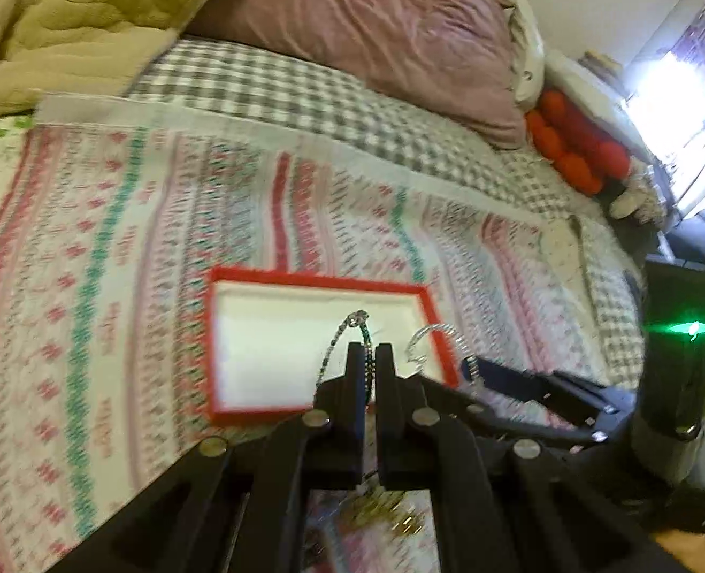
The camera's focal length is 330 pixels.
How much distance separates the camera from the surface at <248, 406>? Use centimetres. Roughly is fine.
17 cm.
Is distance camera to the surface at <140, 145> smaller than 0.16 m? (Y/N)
N.
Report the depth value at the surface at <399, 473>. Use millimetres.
68 mm.
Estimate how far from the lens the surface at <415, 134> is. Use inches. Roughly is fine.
17 in.
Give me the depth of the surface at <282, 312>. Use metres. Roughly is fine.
0.21 m.
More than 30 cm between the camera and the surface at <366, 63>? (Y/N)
Y.
